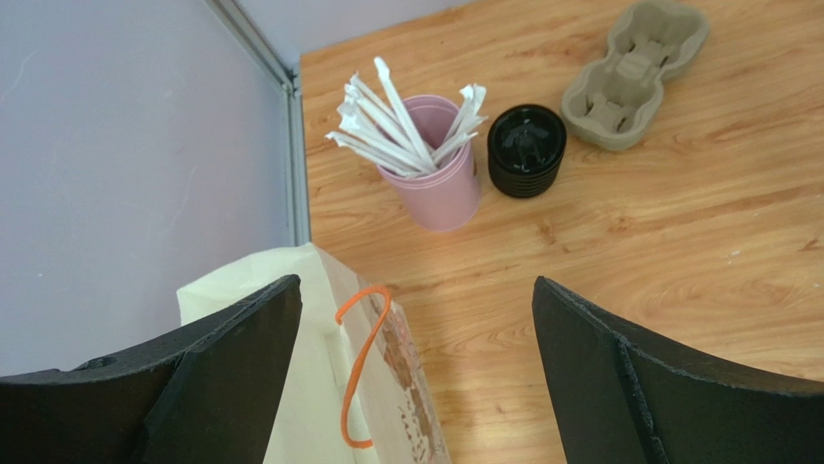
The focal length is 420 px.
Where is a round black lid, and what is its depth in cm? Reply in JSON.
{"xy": [528, 133], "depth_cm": 49.6}
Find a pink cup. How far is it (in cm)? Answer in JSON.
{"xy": [439, 195], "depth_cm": 46.6}
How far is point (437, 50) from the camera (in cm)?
66.9
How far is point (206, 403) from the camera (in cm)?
8.3
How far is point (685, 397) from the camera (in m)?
0.064
